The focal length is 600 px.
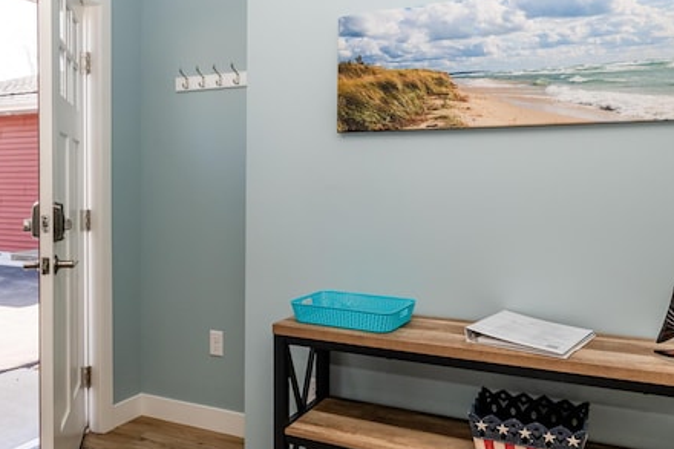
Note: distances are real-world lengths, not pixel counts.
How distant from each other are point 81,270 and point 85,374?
0.50 meters

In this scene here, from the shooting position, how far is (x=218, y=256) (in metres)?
2.92

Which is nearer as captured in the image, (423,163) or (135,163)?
(423,163)

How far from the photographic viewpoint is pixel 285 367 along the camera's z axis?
6.27 feet

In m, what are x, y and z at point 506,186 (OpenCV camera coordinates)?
(0.52, -0.12, 1.88)

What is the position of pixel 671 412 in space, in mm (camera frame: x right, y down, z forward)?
(922, 517, 1743)

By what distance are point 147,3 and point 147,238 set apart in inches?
47.5

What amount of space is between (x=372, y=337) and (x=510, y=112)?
2.59ft

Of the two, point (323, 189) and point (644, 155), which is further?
point (323, 189)

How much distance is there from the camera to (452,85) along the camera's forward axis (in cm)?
190

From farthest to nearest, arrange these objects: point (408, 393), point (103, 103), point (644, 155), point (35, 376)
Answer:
point (35, 376) → point (103, 103) → point (408, 393) → point (644, 155)

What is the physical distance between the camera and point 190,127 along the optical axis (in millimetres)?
2939

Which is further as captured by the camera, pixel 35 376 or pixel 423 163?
pixel 35 376

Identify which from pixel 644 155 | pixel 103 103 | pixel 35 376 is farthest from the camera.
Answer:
pixel 35 376

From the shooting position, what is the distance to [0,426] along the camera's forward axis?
117 inches

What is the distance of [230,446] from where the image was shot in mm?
2801

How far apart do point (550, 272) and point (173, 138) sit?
1936 mm

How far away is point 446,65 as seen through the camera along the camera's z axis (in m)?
1.90

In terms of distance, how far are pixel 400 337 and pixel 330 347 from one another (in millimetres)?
225

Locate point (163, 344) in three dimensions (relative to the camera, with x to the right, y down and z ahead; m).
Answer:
(-0.89, 0.61, 3.10)

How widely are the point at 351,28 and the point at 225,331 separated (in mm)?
1608

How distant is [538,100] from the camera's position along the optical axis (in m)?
1.80

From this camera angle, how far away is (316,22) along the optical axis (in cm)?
209
